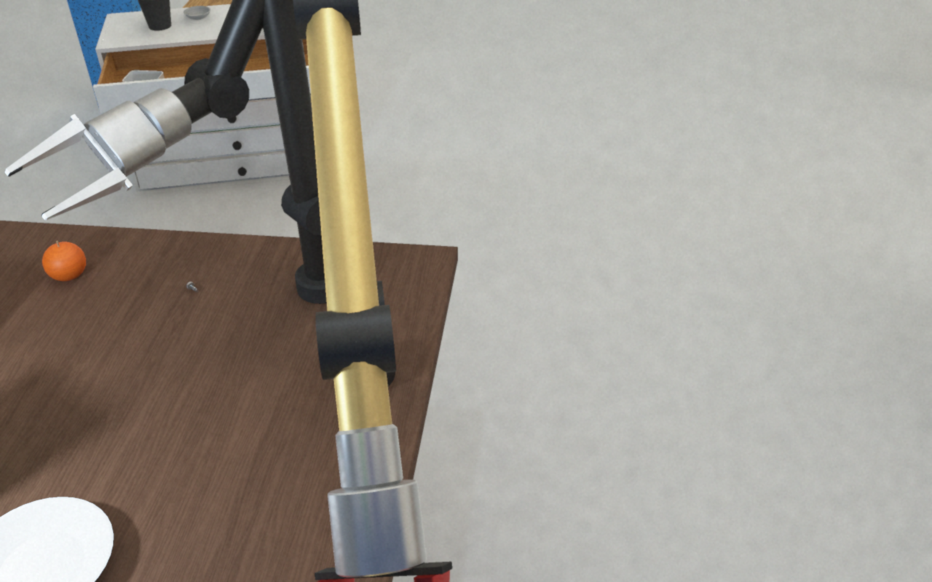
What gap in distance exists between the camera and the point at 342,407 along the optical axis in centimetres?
72.4

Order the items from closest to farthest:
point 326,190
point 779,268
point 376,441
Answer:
1. point 376,441
2. point 326,190
3. point 779,268

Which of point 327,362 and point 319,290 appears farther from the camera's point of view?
point 319,290

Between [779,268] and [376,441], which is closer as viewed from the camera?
[376,441]

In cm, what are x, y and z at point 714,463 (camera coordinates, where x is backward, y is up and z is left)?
(-194.4, -36.9, -53.2)

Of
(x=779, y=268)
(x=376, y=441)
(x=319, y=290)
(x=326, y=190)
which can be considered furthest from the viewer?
(x=779, y=268)

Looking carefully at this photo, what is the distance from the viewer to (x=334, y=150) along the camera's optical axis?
78.8cm

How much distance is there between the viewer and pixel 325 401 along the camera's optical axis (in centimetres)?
121.7

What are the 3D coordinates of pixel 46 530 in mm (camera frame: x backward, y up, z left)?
(-1055, -279, 488)

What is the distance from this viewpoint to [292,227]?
2.652m

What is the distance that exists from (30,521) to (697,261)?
1873mm

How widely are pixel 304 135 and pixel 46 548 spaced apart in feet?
1.949

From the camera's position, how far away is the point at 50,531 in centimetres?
105.5

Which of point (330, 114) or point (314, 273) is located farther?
point (314, 273)

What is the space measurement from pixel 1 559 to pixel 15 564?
19 millimetres

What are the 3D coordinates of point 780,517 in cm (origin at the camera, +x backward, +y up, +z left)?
(-183.1, -45.8, -63.4)

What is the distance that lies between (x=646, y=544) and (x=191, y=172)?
1789mm

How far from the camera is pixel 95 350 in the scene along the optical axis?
4.277 feet

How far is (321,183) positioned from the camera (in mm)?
785

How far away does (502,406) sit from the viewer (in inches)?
81.96

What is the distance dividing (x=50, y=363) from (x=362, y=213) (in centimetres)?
73.3

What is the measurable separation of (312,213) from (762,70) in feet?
8.587

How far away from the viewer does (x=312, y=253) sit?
1.334m
